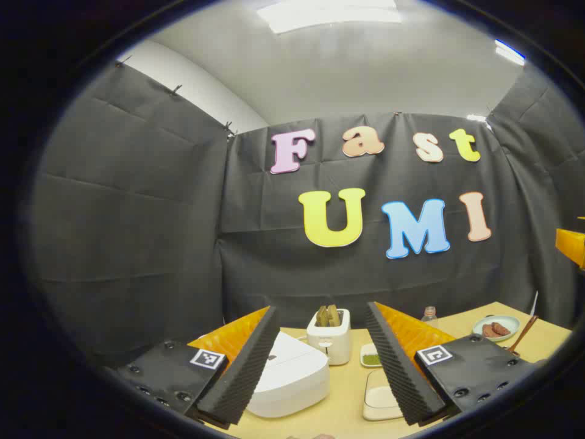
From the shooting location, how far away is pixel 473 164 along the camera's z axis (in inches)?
29.76

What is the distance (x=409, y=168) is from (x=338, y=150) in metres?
0.428

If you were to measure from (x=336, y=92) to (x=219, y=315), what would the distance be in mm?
3080

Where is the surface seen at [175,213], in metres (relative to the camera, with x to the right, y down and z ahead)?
(-0.631, -0.036, 0.907)

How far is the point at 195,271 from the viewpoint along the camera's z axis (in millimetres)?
947

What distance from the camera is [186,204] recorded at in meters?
0.985

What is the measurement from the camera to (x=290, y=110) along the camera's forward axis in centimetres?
270.7

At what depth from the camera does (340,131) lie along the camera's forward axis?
1105 mm

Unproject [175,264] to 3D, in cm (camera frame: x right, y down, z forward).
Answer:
(-60.9, 25.5, 84.2)

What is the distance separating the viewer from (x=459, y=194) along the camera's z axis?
764 millimetres

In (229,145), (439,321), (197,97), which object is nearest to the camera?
(439,321)

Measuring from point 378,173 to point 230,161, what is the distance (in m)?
1.030

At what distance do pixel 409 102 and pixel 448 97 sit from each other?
0.614 m

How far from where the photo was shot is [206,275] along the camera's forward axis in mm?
1008

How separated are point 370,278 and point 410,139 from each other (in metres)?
0.960

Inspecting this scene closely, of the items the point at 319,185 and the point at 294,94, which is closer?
the point at 319,185

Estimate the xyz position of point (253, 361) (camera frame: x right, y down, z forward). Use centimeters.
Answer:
(-2.7, 9.1, 8.1)

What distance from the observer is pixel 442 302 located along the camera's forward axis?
26.42 inches

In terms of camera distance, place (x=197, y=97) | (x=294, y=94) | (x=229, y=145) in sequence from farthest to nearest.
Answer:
(x=294, y=94), (x=197, y=97), (x=229, y=145)

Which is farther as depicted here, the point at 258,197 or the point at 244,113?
the point at 244,113

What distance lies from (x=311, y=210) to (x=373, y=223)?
0.331 m

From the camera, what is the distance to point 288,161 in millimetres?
1170
